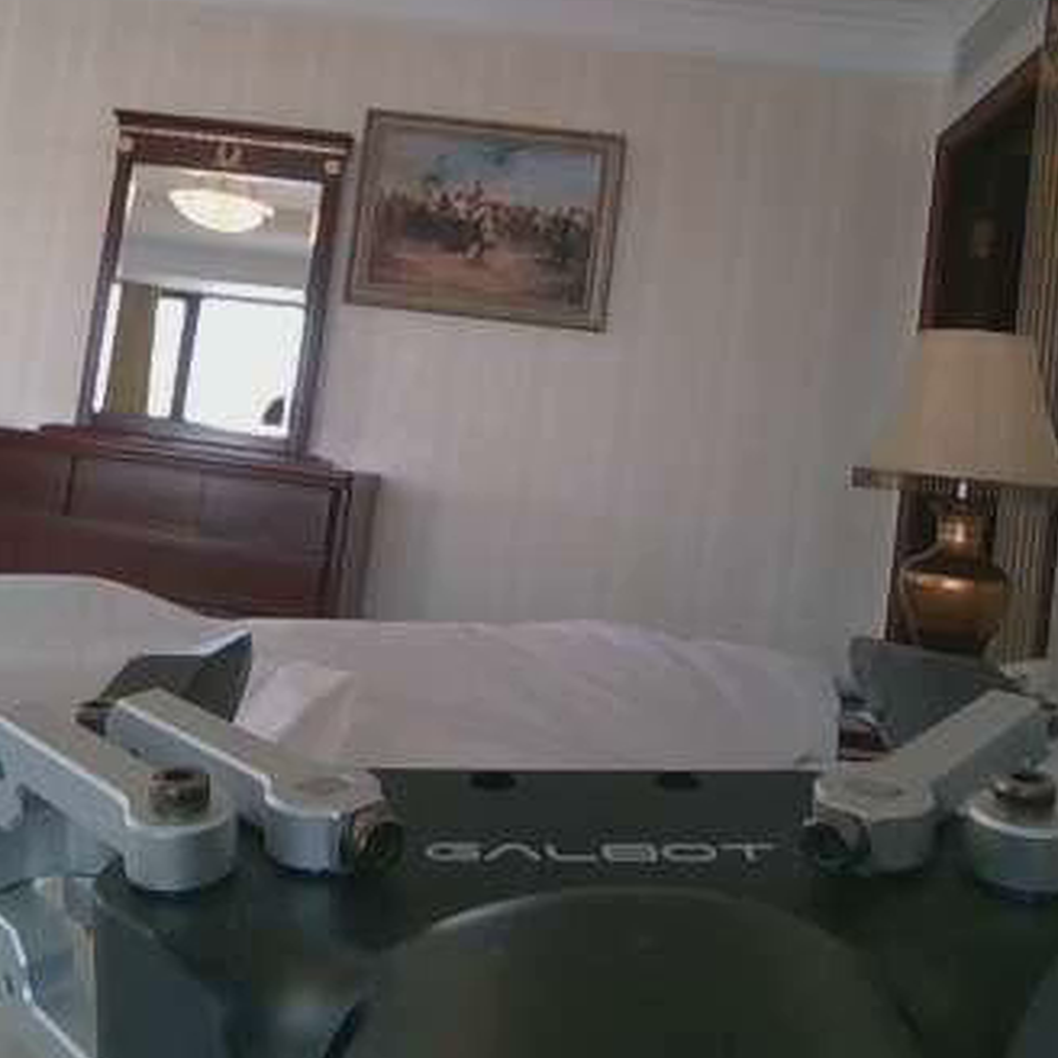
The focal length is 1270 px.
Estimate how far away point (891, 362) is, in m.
3.73
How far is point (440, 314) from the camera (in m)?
3.80
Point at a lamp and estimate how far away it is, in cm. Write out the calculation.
Position in the image: (972, 424)
Edge pixels: (906, 608), (1031, 339)
Apparent size = sqrt((1031 - 906)**2 + (608 - 339)**2) = 297 px
Physical size ~ 57.2 cm
Distance from the camera = focal length * physical size / apparent size = 1270 * 57.2 / 297 = 244.6 cm
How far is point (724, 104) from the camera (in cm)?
382.0
